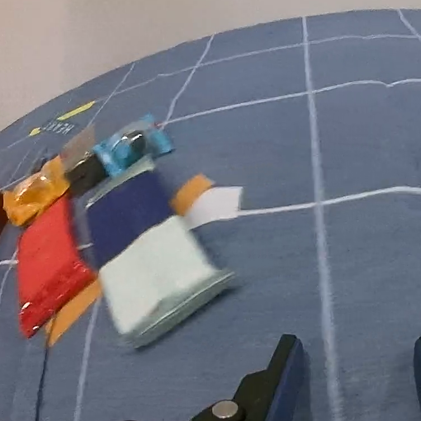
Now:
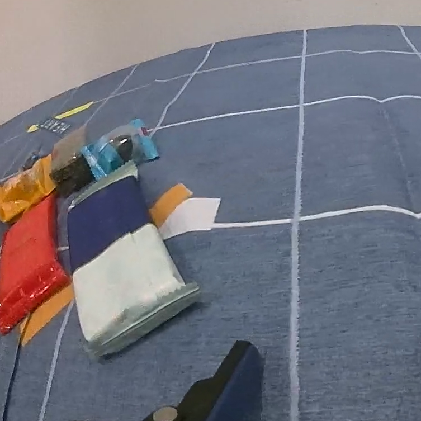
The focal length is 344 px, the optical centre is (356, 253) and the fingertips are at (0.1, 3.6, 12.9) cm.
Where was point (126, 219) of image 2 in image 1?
[151, 212]
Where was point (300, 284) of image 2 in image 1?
[330, 264]
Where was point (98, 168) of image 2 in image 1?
[112, 164]
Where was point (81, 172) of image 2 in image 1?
[94, 170]
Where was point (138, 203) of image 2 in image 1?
[159, 196]
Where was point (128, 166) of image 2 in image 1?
[144, 161]
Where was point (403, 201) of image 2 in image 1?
[420, 181]
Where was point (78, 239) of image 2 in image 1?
[102, 235]
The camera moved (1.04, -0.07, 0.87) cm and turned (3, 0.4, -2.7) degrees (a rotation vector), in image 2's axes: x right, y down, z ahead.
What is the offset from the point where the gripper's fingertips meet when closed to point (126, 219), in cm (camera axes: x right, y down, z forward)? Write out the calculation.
In image 1: (151, 212)
Lens distortion: too large to triangulate
Depth ≈ 15.1 cm
Right of the camera ≈ -12.1 cm
Down from the camera ≈ -1.8 cm
Offset = (right, down, depth) - fingertips = (-12.1, -1.8, 15.1) - (0.1, 3.6, 12.9) = (-12.2, -5.4, 2.2) cm
If I closed now, would that point be between the fingertips? no
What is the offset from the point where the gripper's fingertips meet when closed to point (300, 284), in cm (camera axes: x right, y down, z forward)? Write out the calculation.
In image 1: (330, 264)
Lens distortion: small
Corrected for the turn = (330, 264) rotated by (-3, -0.4, 2.7) degrees = (327, 281)
Parallax in x = 327 - 300 = 27 px
Pixels from centre = 327 - 356 = -29 px
Depth = (focal length * move right - pixels from centre * move ahead) / parallax = (344 * 1.04 - (-29) * 0.87) / 27 = (357.76 - (-25.23)) / 27 = 382.99 / 27 = 14.2 cm
Right of the camera = (x - centre x) * depth / focal length = (300 - 356) * 14.2 / 344 = -2.3 cm
Down from the camera = (y - centre y) * depth / focal length = (284 - 253) * 14.2 / 344 = 1.3 cm
Offset = (right, down, depth) - fingertips = (-2.3, 1.3, 14.2) - (0.1, 3.6, 12.9) = (-2.4, -2.3, 1.3) cm
If I closed now, would that point be between the fingertips? no
